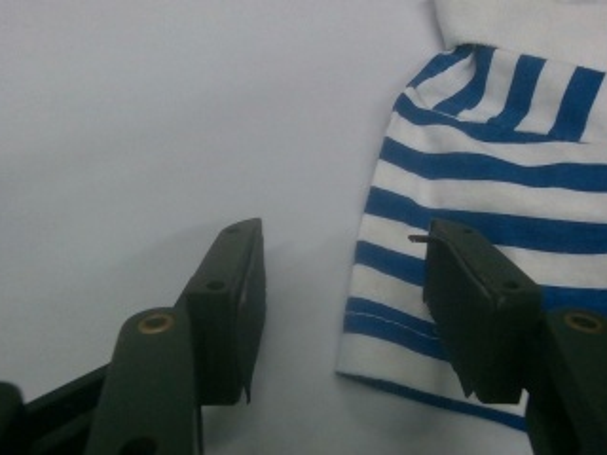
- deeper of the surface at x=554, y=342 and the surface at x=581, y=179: surface at x=581, y=179
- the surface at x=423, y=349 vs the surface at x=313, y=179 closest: surface at x=423, y=349
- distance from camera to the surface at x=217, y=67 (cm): 14.7
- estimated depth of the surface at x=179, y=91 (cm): 14.0
